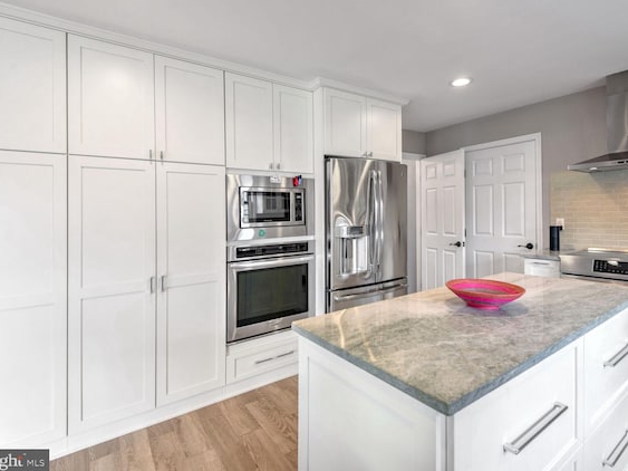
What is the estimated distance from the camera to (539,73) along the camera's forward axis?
2.58m

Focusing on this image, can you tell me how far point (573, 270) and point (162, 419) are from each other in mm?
3255

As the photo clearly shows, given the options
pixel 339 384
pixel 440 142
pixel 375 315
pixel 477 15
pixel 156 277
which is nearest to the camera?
pixel 339 384

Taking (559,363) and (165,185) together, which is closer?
(559,363)

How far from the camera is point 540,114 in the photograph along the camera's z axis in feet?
10.6

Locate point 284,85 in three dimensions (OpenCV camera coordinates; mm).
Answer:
(-228, -1211, 2698)

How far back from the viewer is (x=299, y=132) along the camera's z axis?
9.11ft

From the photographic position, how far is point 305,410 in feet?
3.83

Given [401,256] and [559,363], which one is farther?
[401,256]

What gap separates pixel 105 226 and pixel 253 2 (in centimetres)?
152

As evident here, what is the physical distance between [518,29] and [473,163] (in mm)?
2018

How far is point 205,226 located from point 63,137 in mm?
920

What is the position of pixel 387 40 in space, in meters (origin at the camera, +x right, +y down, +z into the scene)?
(0.48, -1.26, 2.13)

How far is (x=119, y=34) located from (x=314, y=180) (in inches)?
62.1

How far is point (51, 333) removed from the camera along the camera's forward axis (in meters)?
1.92

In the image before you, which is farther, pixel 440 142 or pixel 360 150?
pixel 440 142

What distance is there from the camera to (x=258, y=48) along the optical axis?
2.26m

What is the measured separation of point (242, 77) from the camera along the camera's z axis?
2.51m

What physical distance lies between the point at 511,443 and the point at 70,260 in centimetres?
224

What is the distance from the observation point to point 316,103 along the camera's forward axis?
279 cm

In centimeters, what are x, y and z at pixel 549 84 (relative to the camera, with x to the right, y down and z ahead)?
(205, -131, 279)

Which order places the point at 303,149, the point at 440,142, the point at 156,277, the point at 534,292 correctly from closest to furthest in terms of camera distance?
the point at 534,292 < the point at 156,277 < the point at 303,149 < the point at 440,142

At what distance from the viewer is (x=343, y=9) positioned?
182cm
